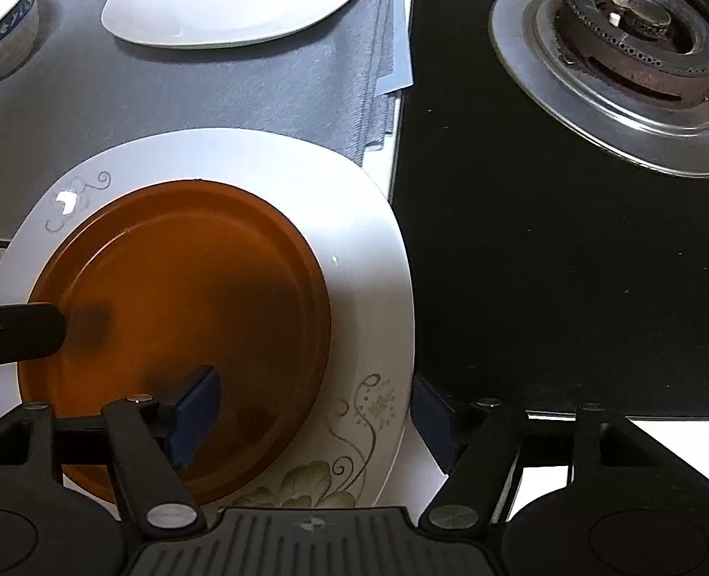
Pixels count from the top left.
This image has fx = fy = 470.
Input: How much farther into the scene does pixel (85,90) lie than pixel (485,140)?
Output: 4.1 centimetres.
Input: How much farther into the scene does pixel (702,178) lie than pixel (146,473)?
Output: 15.2 centimetres.
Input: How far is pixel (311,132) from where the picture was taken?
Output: 24.4 centimetres.
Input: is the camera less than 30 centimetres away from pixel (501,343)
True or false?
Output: True.
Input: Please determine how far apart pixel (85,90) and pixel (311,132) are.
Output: 17.8 centimetres.
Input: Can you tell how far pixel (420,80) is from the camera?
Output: 25.8 centimetres.
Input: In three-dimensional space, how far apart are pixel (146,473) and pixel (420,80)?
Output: 25.3 centimetres.
